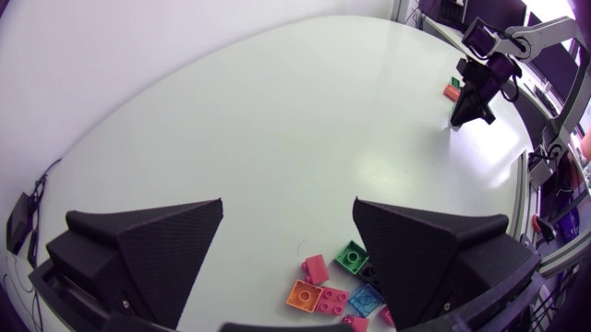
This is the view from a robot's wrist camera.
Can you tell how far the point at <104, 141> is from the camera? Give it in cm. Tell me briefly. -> Depth: 37.2 cm.
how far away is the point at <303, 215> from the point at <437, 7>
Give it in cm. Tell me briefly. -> About 141.7 cm, straight-line.
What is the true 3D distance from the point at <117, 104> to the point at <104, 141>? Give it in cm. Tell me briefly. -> About 13.1 cm, straight-line.
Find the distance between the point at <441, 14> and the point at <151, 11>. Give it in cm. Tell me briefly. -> ~147.6 cm
